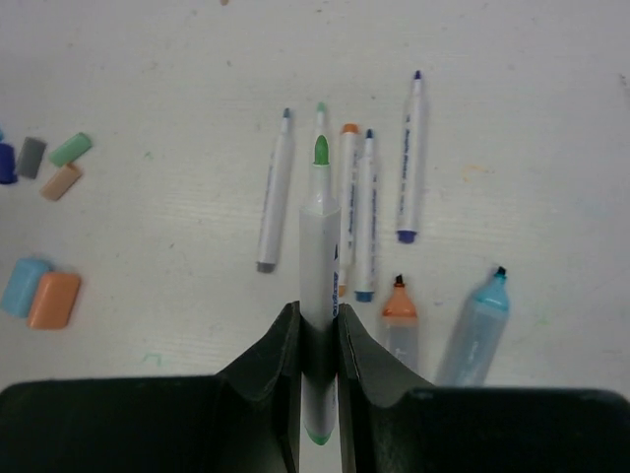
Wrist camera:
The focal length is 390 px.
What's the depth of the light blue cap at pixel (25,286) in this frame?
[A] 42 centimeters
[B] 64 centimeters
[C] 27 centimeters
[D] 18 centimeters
C
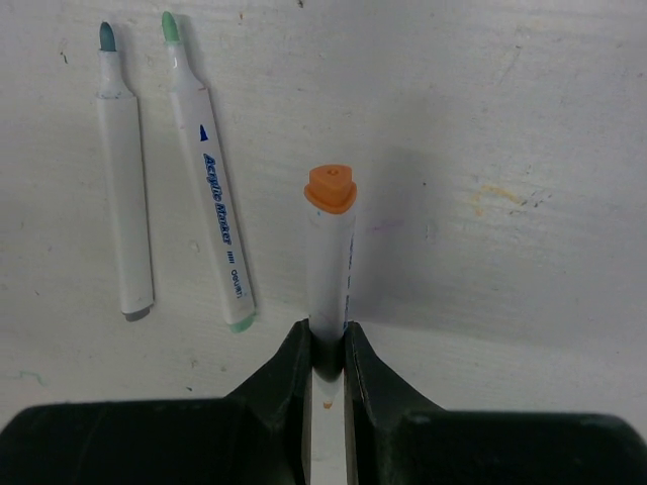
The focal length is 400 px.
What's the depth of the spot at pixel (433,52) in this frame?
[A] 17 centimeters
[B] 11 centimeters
B
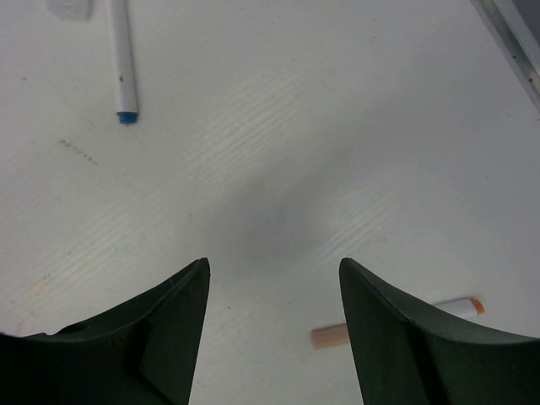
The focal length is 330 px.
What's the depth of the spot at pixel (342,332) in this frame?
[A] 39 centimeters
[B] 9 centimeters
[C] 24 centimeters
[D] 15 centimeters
C
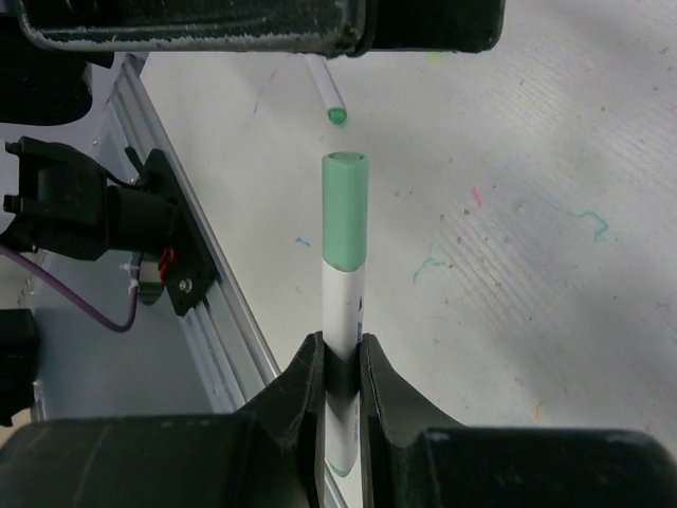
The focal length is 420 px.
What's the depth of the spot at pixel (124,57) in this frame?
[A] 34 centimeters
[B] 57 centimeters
B
